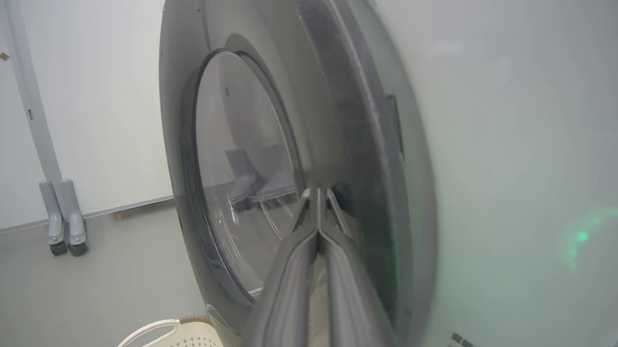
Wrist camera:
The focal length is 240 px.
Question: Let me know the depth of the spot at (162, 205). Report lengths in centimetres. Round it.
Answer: 130 centimetres.

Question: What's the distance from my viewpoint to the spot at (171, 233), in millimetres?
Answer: It's 1039 millimetres away.

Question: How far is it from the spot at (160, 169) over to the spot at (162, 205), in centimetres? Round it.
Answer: Approximately 31 centimetres.

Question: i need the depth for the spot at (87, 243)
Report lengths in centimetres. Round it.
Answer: The depth is 94 centimetres.

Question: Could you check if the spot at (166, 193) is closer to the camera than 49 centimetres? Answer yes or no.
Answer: no

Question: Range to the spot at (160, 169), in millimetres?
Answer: Roughly 1091 millimetres.

